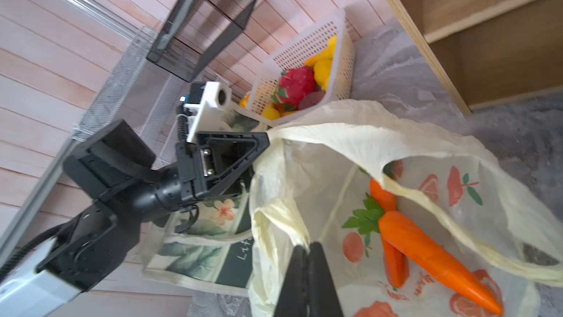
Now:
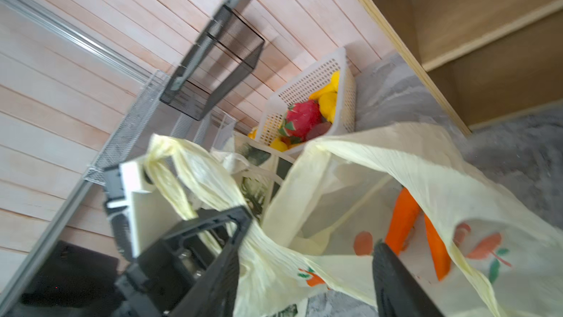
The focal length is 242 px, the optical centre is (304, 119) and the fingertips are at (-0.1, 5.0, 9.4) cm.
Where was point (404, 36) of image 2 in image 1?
[406, 0]
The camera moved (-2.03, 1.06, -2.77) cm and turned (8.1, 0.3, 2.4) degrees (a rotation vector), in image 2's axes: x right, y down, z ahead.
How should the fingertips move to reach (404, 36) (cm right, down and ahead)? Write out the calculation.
Same point in image 1: (406, 0)
Lens distortion: small
With the camera's turn undone = (406, 0) rotated by (-8.1, -0.3, -2.4) degrees = (395, 36)
Disparity in x = 395 - 404 = -9 px, too small to triangulate
Estimated depth ≈ 28.8 cm
Right of the camera ≈ 12.0 cm
Down from the camera ≈ -9.3 cm
From the fingertips = (right, down, depth) - fingertips = (12.0, -9.3, 28.8) - (-0.1, 5.0, 9.4) = (12.1, -14.3, 19.4) cm
Is that point where the fingertips would close? no
